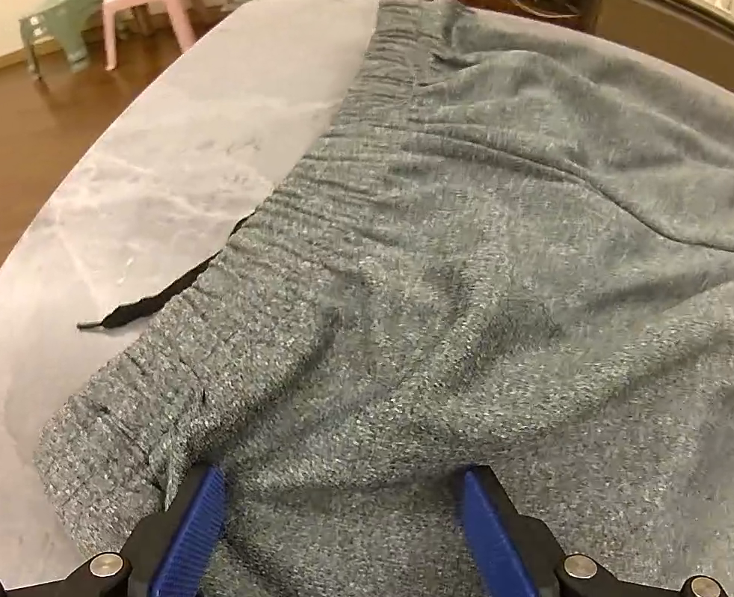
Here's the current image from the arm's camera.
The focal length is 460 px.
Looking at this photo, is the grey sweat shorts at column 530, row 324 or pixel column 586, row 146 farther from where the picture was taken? pixel column 586, row 146
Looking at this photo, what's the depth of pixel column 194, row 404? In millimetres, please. 128 millimeters
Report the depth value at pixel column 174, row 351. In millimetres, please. 140 millimeters
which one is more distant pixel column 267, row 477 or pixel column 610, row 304 pixel column 610, row 304
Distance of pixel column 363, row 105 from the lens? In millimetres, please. 231 millimeters
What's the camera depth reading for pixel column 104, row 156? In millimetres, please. 248 millimeters
